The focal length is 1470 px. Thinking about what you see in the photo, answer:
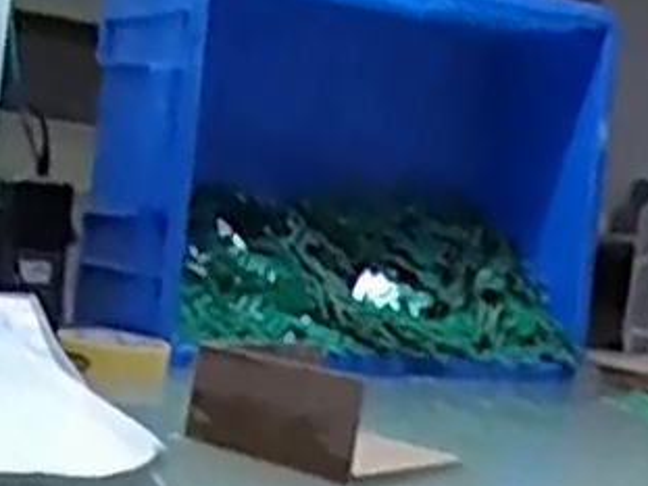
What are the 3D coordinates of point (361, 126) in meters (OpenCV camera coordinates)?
(0.034, -0.107, 1.353)

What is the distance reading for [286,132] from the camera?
129.6 cm

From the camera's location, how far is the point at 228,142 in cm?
124.8

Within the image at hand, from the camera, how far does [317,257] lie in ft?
4.279

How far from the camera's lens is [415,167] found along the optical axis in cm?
141.1

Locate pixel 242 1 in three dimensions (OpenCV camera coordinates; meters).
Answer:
(-0.066, -0.197, 1.196)

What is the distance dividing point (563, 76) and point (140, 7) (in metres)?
0.434

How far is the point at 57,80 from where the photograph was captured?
1401 millimetres

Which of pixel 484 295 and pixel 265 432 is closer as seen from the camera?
pixel 265 432

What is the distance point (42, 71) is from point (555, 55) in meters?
0.489

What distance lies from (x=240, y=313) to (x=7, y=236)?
202 millimetres

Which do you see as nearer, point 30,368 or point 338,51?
point 30,368

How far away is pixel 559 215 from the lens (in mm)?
1411

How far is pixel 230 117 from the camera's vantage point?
123.8cm

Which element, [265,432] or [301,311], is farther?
[301,311]

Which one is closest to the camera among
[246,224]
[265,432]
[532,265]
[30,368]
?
[265,432]

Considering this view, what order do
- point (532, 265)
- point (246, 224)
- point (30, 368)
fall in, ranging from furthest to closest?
1. point (532, 265)
2. point (246, 224)
3. point (30, 368)

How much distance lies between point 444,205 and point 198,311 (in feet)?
1.113

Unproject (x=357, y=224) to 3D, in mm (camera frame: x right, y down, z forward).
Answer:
(30, -17, 1357)

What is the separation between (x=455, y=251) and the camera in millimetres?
1408

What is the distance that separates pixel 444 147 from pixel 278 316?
285 millimetres

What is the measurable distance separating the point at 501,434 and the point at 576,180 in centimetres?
30.1

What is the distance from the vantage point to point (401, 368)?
1.239 m
